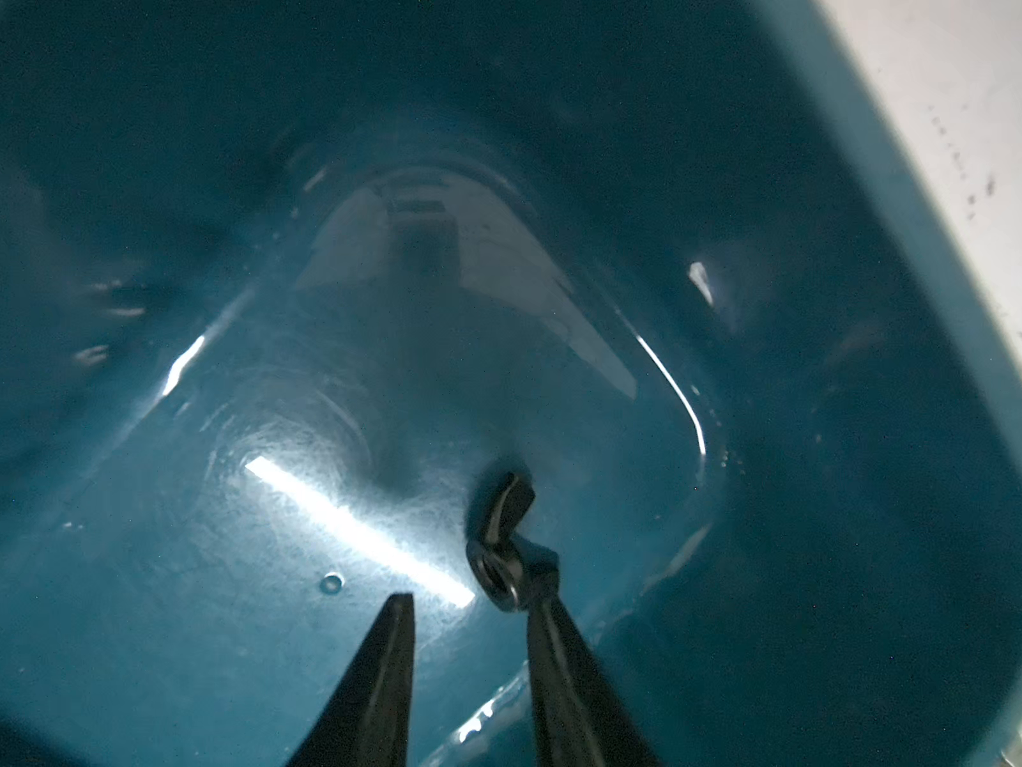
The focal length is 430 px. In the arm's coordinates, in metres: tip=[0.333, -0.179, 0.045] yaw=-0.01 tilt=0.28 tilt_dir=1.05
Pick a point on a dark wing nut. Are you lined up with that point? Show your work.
Dark wing nut: at (500, 525)
Going straight down, the gripper lands at: (458, 541)
Offset right in the picture ≈ 0.011 m
Offset up in the picture ≈ 0.007 m
Picture right, in the arm's axes = (cos(yaw), sin(yaw)) = (cos(-0.01), sin(-0.01)) = (1.000, -0.010)
Picture up, in the arm's axes = (-sin(yaw), cos(yaw)) = (0.010, 1.000)
Move = offset right · picture right + offset up · picture up = 0.011 · (1.000, -0.010) + 0.007 · (0.010, 1.000) = (0.011, 0.007) m
Goal = tip + move = (0.333, -0.179) + (0.011, 0.007) = (0.344, -0.172) m
Distance to move = √(0.011² + 0.007²) = 0.013 m
Lined up (within 0.02 m)? 0.013 < 0.02, so yes
